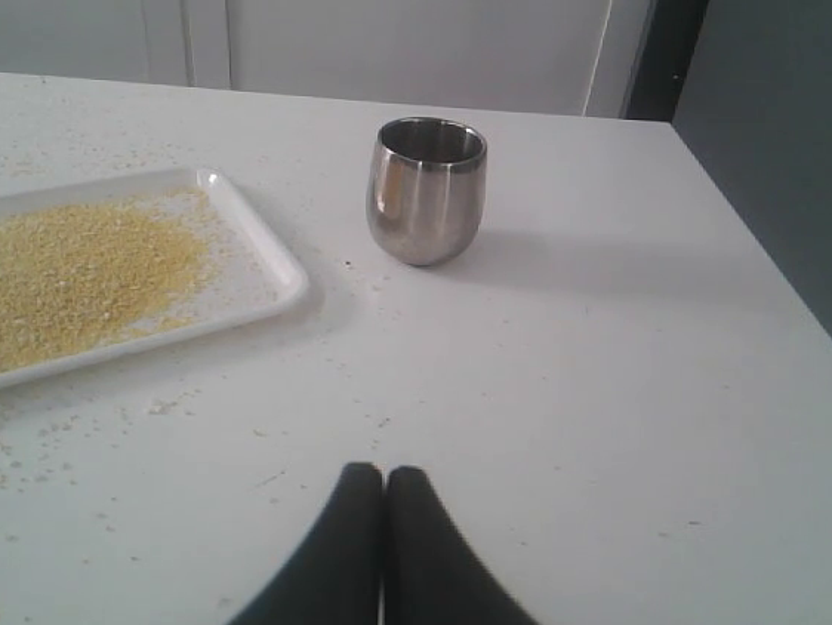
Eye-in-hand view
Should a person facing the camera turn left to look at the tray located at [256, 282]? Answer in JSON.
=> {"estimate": "no"}
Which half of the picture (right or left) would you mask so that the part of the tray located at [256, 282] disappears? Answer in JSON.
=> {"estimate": "left"}
